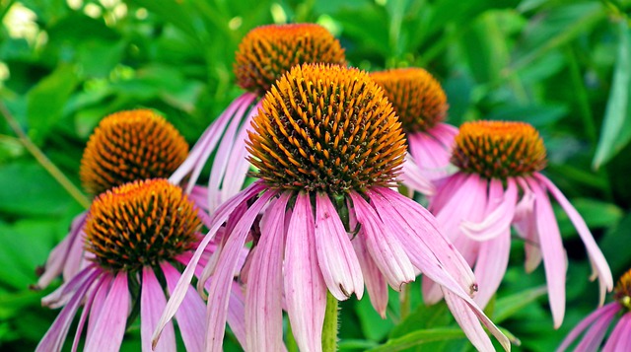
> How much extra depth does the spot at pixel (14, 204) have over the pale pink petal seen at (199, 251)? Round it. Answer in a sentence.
The spot at pixel (14, 204) sits 16 cm further back.
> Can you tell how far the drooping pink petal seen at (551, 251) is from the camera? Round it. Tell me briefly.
30 cm or so.
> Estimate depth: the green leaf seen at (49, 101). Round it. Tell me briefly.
38 cm, roughly.
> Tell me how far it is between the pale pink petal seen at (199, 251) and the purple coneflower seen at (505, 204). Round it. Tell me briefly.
Estimated: 10 cm.
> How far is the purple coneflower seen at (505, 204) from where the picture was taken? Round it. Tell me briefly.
Approximately 30 cm.
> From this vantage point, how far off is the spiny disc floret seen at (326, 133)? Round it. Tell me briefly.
About 25 cm.
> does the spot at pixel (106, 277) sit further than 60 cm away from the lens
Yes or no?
no
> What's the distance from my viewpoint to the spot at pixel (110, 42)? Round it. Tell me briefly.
Roughly 45 cm.
